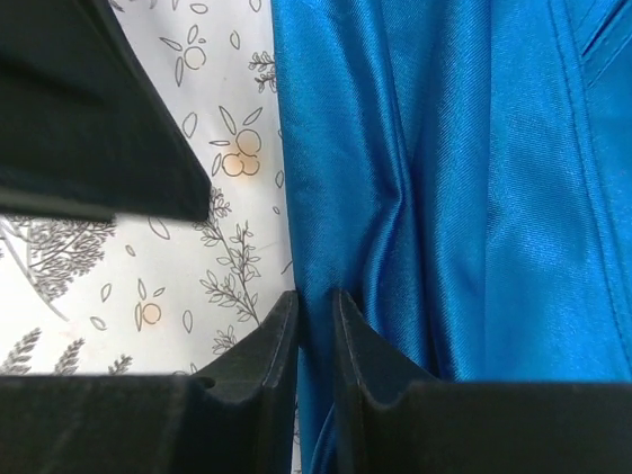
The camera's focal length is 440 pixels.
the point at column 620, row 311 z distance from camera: 14.1 cm.
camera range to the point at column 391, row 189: 14.3 cm.
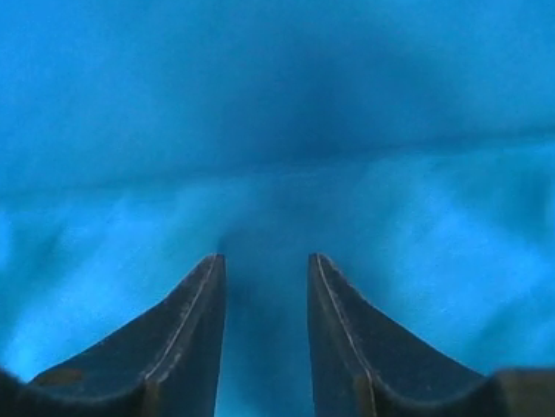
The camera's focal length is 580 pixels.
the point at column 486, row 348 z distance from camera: 15.5 cm.
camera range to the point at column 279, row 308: 15.7 cm.
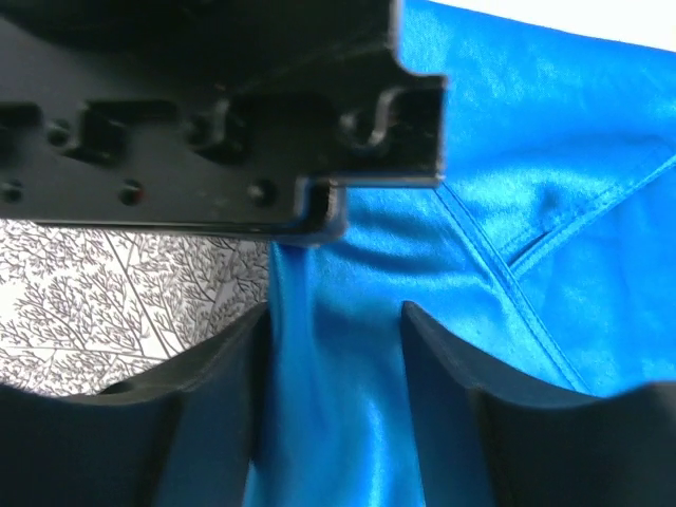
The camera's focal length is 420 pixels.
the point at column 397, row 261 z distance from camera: 15.5 cm.
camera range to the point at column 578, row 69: 17.1 cm.
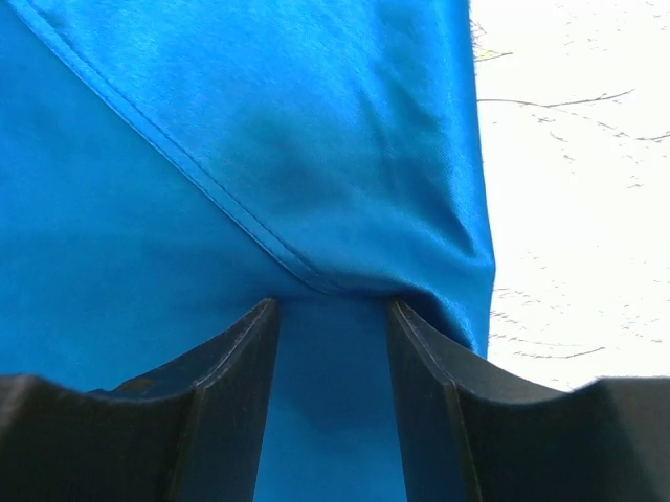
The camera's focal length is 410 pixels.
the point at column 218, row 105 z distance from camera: 14.1 cm.
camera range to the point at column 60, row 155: 14.6 cm.
